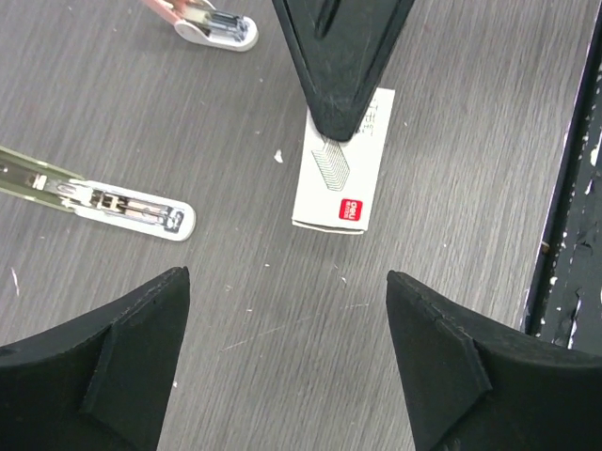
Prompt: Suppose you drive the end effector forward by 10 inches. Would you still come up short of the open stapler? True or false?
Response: False.

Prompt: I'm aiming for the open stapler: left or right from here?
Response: left

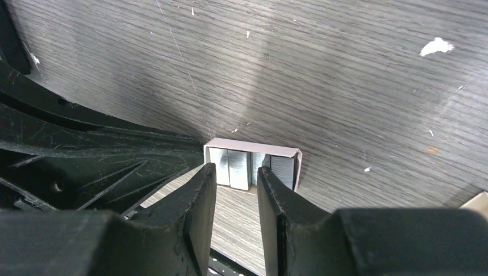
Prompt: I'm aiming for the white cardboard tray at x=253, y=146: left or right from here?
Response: right

